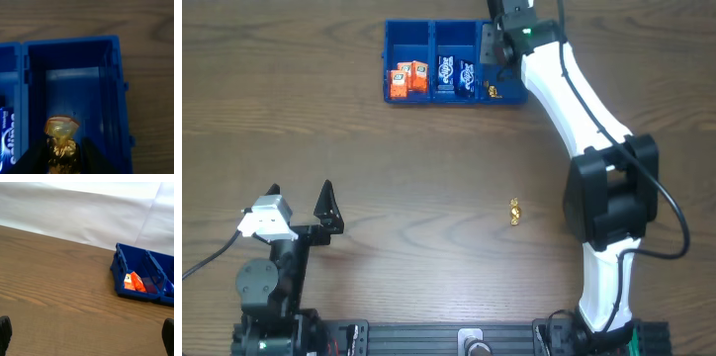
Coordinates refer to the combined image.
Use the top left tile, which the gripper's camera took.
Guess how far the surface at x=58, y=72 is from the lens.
Approximately 234 millimetres.
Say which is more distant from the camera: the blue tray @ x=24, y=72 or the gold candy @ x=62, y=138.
Probably the blue tray.
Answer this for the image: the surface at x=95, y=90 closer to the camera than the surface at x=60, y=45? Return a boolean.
false
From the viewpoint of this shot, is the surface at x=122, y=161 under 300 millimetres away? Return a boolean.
true
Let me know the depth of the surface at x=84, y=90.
About 232 millimetres from the camera.
